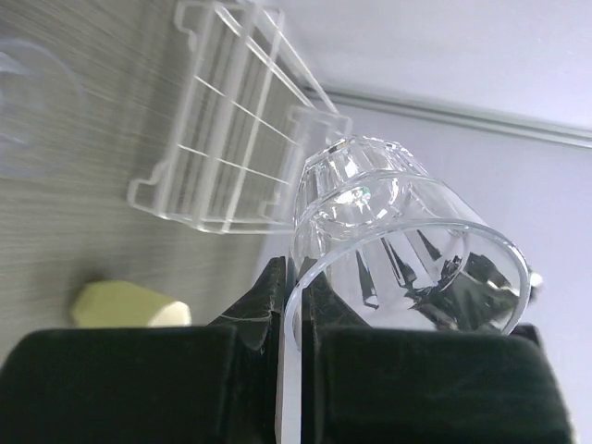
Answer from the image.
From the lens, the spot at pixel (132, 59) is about 39 cm away.
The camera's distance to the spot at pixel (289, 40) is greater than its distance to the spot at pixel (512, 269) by 56 cm.
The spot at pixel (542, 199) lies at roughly 74 cm from the camera.
